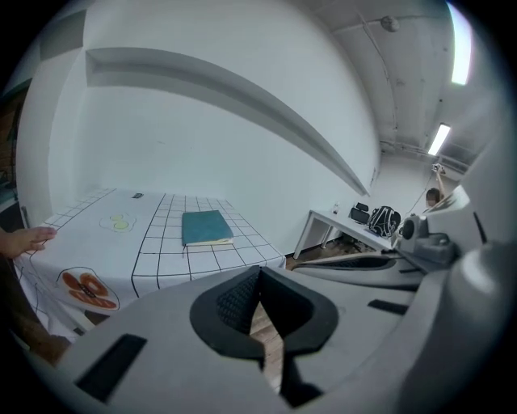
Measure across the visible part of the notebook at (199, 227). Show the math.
Actual size ≈ 15.1 cm
Edge pixels: (182, 229), (229, 226)
Apparent size = √((229 − 182)² + (229 − 226)²) = 47 px
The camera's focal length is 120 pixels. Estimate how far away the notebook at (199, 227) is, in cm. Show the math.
Distance from the camera = focal length × actual size ÷ apparent size = 120 × 15.1 ÷ 47 = 38.6 cm
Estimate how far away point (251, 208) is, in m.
0.989
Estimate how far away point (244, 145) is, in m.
0.770
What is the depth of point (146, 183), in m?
0.535
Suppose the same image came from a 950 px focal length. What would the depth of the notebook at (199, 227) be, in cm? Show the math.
Distance from the camera = focal length × actual size ÷ apparent size = 950 × 15.1 ÷ 47 = 305.2 cm
